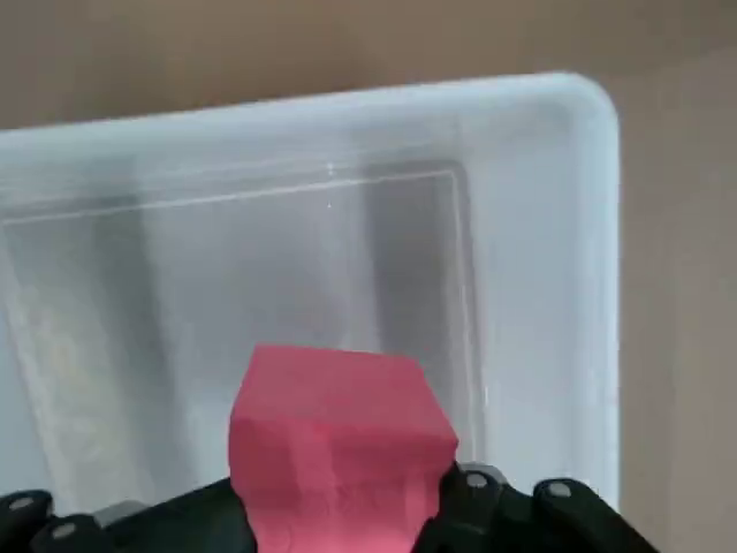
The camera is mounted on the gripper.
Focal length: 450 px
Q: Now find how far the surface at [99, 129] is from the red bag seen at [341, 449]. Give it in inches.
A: Roughly 3.9 inches.
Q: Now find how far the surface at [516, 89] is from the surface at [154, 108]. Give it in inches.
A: Roughly 6.2 inches.
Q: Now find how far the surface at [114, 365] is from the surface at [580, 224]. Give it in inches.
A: Roughly 8.2 inches.
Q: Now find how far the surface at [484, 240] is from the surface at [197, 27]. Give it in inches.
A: Roughly 6.0 inches.
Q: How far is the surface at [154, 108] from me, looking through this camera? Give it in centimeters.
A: Looks like 19.1 centimeters.
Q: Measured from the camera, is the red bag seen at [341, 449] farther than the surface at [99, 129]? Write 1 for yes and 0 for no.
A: 1
